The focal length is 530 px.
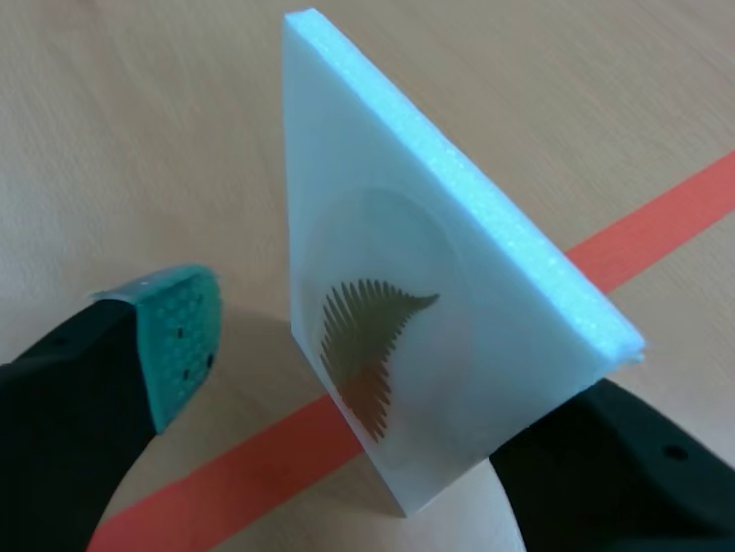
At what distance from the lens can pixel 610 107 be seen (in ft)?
0.744

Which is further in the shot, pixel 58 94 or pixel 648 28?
pixel 648 28

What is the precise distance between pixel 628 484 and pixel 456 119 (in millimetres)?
171

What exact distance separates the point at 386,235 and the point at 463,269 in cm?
1.7

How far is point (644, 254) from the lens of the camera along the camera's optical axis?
19.3cm

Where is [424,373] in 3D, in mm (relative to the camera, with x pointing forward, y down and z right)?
(93, 17, 10)

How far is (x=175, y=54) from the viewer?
220 mm

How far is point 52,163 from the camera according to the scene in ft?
0.621

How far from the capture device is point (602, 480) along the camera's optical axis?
80mm

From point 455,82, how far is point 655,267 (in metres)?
0.111

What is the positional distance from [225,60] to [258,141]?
0.047 m

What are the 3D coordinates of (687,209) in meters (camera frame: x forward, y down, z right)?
(0.205, -0.026, 0.127)

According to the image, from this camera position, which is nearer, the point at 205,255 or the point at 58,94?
the point at 205,255

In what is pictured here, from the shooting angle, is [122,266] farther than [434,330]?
Yes

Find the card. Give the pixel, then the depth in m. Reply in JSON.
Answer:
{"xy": [428, 292], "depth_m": 0.078}

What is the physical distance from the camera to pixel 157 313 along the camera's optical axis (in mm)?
115

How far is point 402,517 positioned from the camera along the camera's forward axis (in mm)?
146

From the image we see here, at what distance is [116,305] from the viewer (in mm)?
108
